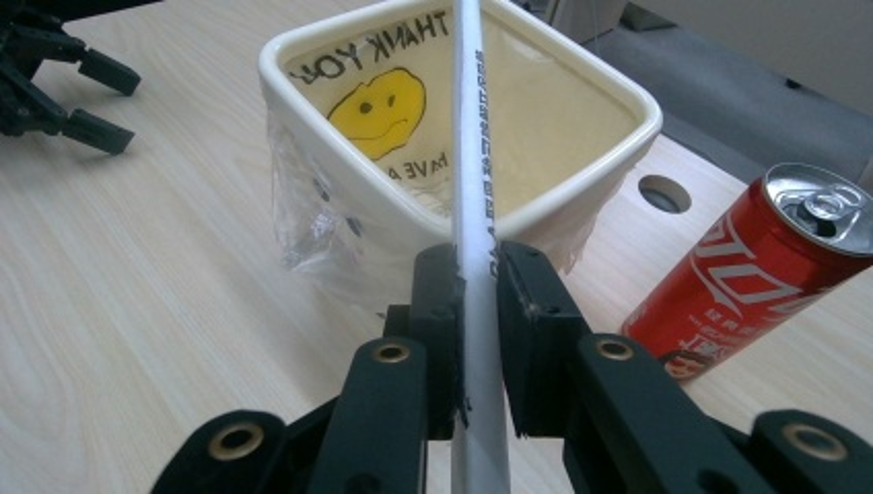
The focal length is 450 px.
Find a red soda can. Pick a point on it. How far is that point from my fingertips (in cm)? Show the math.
Where the fingertips would meet: at (471, 273), depth ≈ 11.2 cm
Red soda can: at (787, 245), depth ≈ 18.9 cm
Forward = object depth − fingertip depth = 18.9 − 11.2 = 7.7 cm
Right of the fingertips ≈ 14.1 cm
Down from the fingertips ≈ -0.7 cm
Total distance = √(forward² + right² + down²) = √(7.7² + 14.1² + (-0.7)²) = 16.1 cm
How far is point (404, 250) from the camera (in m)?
0.17
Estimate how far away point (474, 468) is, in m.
0.08
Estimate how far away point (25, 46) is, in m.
0.33
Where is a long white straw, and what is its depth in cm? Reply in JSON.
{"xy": [480, 457], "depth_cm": 7.8}
